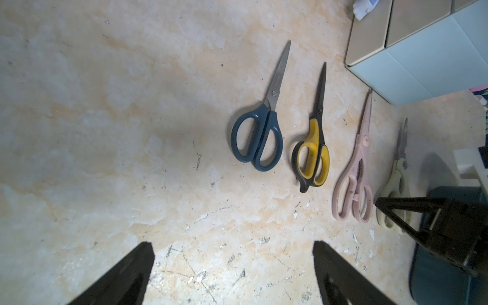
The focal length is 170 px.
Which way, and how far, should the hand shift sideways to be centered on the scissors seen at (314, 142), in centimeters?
9.9 centimeters to the right to line up with the scissors seen at (314, 142).

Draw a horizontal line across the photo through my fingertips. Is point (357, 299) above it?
No.

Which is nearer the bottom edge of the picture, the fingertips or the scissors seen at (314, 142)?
The fingertips are closer to the bottom edge than the scissors seen at (314, 142).

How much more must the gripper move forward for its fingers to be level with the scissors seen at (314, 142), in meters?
0.139 meters along the approach axis.

